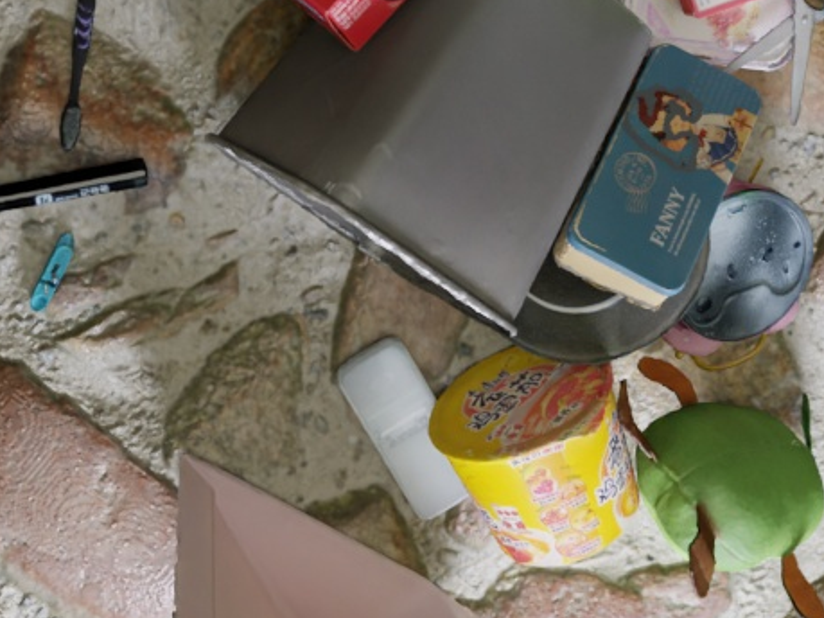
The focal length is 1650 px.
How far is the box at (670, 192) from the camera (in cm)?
110.1
